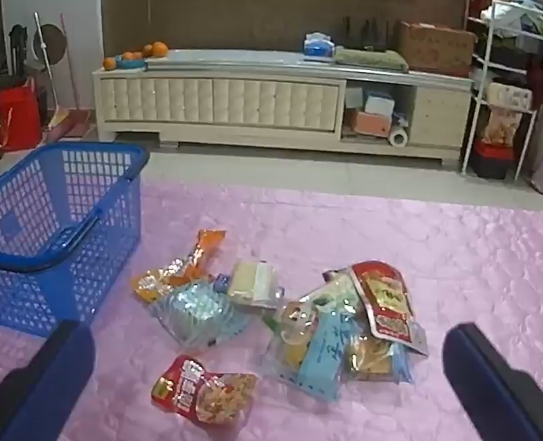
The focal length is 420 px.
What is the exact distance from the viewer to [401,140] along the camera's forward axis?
1.776 meters

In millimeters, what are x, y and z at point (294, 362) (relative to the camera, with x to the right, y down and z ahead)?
(21, 129, 364)

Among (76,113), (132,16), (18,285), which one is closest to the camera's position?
(18,285)

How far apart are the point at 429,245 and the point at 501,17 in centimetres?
139.9

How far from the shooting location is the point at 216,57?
174.0 cm

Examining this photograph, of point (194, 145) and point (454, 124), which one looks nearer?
point (454, 124)

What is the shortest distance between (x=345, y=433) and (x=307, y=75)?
5.034ft

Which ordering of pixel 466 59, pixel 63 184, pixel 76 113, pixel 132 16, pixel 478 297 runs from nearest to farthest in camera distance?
1. pixel 478 297
2. pixel 63 184
3. pixel 466 59
4. pixel 132 16
5. pixel 76 113

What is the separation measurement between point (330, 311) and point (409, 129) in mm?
1553

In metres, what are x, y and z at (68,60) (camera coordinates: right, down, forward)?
(-1.107, -0.864, 1.954)

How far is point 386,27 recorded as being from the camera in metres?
1.815

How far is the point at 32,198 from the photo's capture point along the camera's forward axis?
49.5 cm

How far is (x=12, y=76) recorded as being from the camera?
174.9cm

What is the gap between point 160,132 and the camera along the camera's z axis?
5.986 ft

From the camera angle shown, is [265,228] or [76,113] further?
[76,113]

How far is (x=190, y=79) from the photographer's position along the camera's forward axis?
1683 millimetres

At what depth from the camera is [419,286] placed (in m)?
0.493

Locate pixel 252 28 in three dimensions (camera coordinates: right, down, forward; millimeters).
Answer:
(-94, -935, 1875)

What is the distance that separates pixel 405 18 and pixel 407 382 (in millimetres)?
1894

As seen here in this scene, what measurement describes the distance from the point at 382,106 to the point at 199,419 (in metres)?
1.624

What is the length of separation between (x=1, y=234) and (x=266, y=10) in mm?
1754

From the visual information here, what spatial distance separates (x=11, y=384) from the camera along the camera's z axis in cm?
7.2

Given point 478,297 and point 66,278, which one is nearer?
point 66,278
